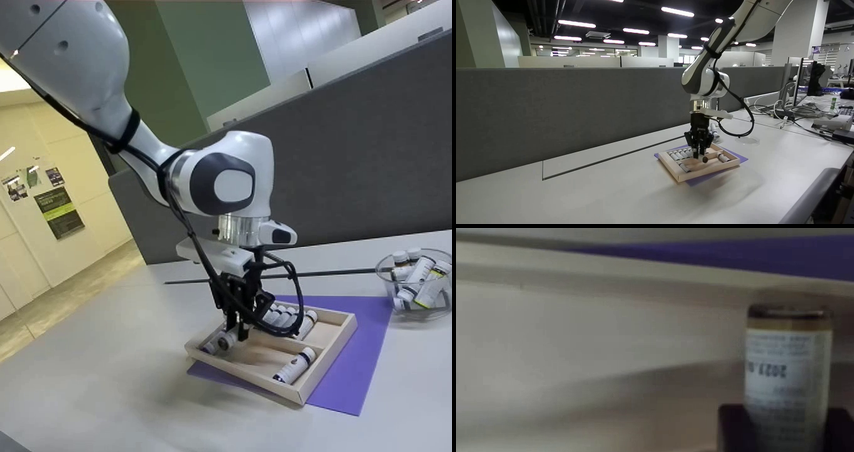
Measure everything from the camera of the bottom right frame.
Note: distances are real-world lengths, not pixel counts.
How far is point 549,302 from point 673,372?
0.162ft

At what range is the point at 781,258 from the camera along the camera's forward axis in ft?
0.716

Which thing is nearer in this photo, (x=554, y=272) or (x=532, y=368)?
(x=554, y=272)

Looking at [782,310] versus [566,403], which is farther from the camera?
[566,403]

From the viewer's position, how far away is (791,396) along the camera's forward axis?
0.150 metres

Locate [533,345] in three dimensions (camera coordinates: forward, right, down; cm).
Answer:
(19.3, -4.0, 0.2)

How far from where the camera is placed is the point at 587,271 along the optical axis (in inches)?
6.39

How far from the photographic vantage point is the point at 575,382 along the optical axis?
0.195 metres

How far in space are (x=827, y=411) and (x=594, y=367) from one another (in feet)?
0.264

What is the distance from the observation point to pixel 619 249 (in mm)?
204

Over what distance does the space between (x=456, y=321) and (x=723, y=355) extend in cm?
9.2

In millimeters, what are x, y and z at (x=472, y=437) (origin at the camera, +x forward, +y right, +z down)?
(187, -59, 32)

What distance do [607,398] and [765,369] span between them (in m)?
0.066

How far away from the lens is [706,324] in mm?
207

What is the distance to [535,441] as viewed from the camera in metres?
0.191

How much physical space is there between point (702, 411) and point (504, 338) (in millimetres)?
74

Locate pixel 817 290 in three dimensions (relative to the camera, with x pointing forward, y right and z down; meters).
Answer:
(0.176, 0.051, -0.015)

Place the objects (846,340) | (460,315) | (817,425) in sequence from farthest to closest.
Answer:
(846,340) > (460,315) > (817,425)

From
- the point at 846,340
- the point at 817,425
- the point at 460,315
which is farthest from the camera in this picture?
the point at 846,340

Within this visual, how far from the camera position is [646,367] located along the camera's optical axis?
0.201m

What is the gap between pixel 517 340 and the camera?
0.192 m

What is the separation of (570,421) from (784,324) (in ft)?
0.272

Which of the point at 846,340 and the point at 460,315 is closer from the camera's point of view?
the point at 460,315
